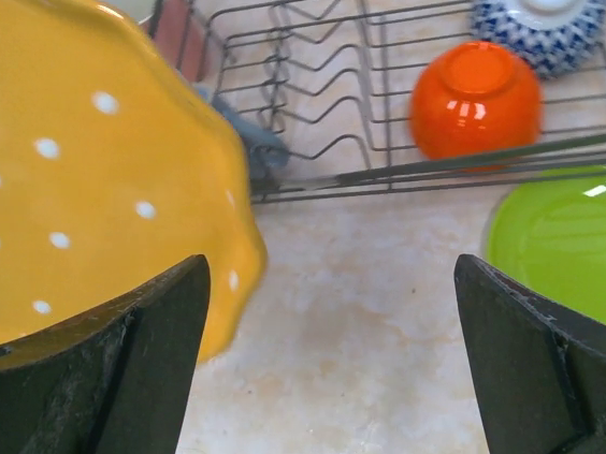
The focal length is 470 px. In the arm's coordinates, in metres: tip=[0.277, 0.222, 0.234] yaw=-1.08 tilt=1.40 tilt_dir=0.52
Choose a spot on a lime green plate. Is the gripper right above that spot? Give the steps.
Lime green plate: at (600, 240)
Where the gripper would land: (396, 380)
Error right in the picture ≈ 0.159 m
Error up in the picture ≈ 0.090 m
Picture right, in the arm's axes = (cos(yaw), sin(yaw)) = (cos(-1.08), sin(-1.08)) = (0.471, -0.882)
Picture up, in the arm's axes = (-sin(yaw), cos(yaw)) = (0.882, 0.471)
Move = error right × picture right + error up × picture up = 0.159 × (0.471, -0.882) + 0.090 × (0.882, 0.471) = (0.154, -0.098) m
Target = tip + move = (0.277, 0.222) + (0.154, -0.098) = (0.431, 0.124) m
Length of the move = √(0.154² + (-0.098)²) = 0.183 m
Lined up (within 0.02 m)? 0.183 ≥ 0.02, so no
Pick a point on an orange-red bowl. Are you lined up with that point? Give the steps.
Orange-red bowl: at (476, 96)
Where the gripper would land: (396, 380)
Error right in the picture ≈ 0.078 m
Error up in the picture ≈ 0.177 m
Picture right, in the arm's axes = (cos(yaw), sin(yaw)) = (cos(-1.08), sin(-1.08)) = (0.471, -0.882)
Picture up, in the arm's axes = (-sin(yaw), cos(yaw)) = (0.882, 0.471)
Move = error right × picture right + error up × picture up = 0.078 × (0.471, -0.882) + 0.177 × (0.882, 0.471) = (0.193, 0.015) m
Target = tip + move = (0.277, 0.222) + (0.193, 0.015) = (0.470, 0.237) m
Length of the move = √(0.193² + 0.015²) = 0.194 m
Lined up (within 0.02 m)? 0.194 ≥ 0.02, so no
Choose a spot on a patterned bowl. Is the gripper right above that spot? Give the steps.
Patterned bowl: at (539, 12)
Where the gripper would land: (396, 380)
Error right in the picture ≈ 0.138 m
Error up in the picture ≈ 0.254 m
Picture right, in the arm's axes = (cos(yaw), sin(yaw)) = (cos(-1.08), sin(-1.08)) = (0.471, -0.882)
Picture up, in the arm's axes = (-sin(yaw), cos(yaw)) = (0.882, 0.471)
Move = error right × picture right + error up × picture up = 0.138 × (0.471, -0.882) + 0.254 × (0.882, 0.471) = (0.289, -0.002) m
Target = tip + move = (0.277, 0.222) + (0.289, -0.002) = (0.566, 0.220) m
Length of the move = √(0.289² + (-0.002)²) = 0.289 m
Lined up (within 0.02 m)? 0.289 ≥ 0.02, so no
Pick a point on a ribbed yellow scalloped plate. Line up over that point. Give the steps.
Ribbed yellow scalloped plate: at (68, 165)
Where the gripper would land: (396, 380)
Error right in the picture ≈ -0.099 m
Error up in the picture ≈ 0.042 m
Picture right, in the arm's axes = (cos(yaw), sin(yaw)) = (cos(-1.08), sin(-1.08)) = (0.471, -0.882)
Picture up, in the arm's axes = (-sin(yaw), cos(yaw)) = (0.882, 0.471)
Move = error right × picture right + error up × picture up = -0.099 × (0.471, -0.882) + 0.042 × (0.882, 0.471) = (-0.010, 0.107) m
Target = tip + move = (0.277, 0.222) + (-0.010, 0.107) = (0.267, 0.329) m
Length of the move = √((-0.010)² + 0.107²) = 0.107 m
Lined up to begin with (within 0.02 m)? 0.107 ≥ 0.02, so no
